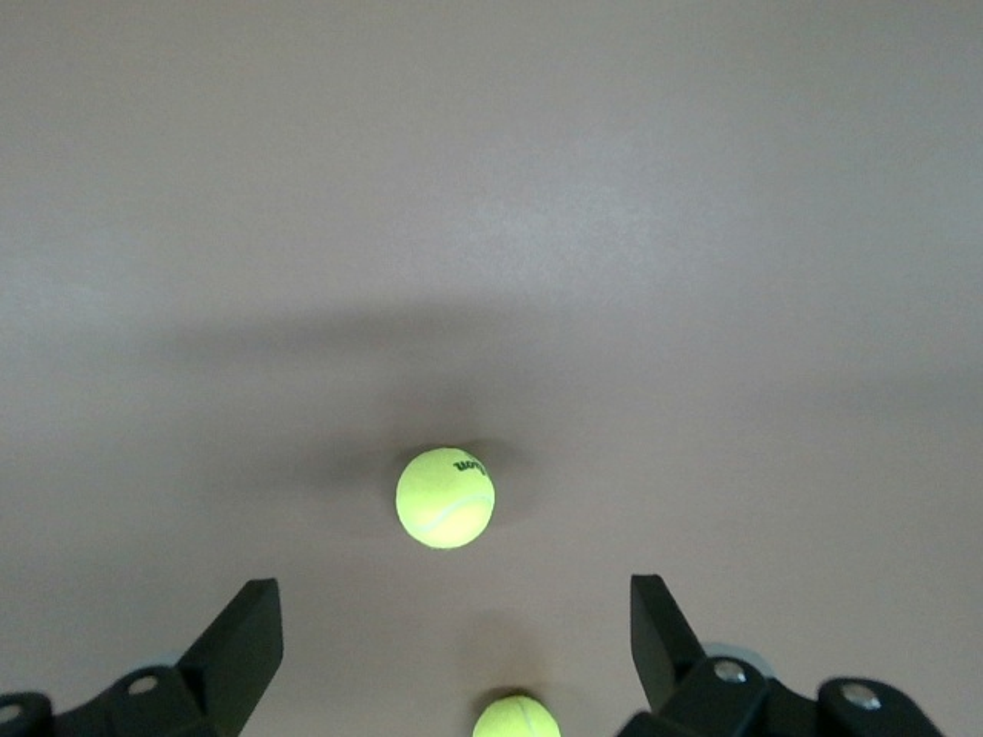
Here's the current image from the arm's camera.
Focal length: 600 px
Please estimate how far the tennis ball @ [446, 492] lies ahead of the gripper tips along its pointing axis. 21.1 cm from the fingertips.
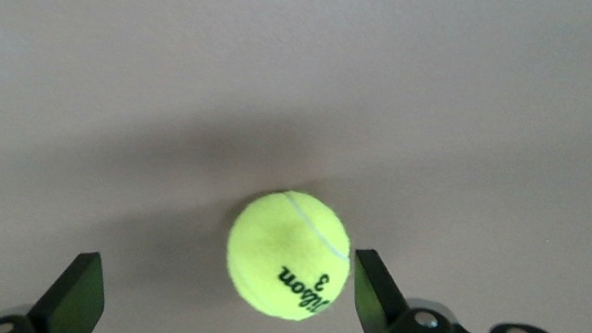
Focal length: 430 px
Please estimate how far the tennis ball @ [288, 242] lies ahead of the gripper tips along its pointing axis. 5.3 cm from the fingertips.
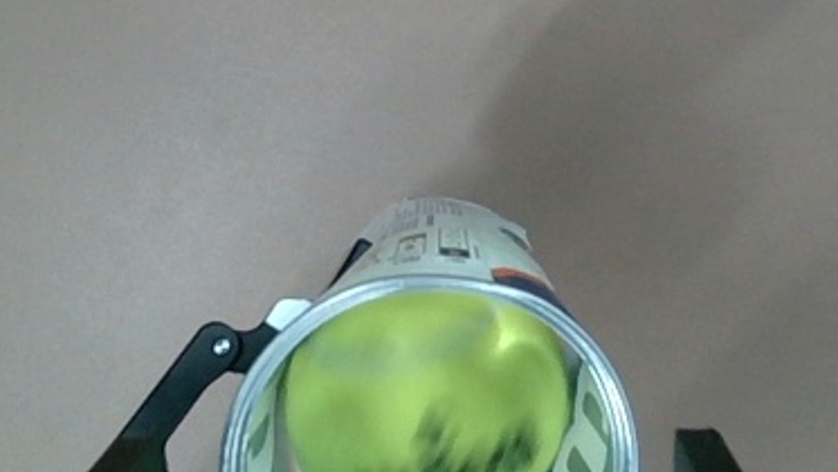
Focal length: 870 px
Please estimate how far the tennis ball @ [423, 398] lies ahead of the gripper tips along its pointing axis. 4.3 cm from the fingertips.
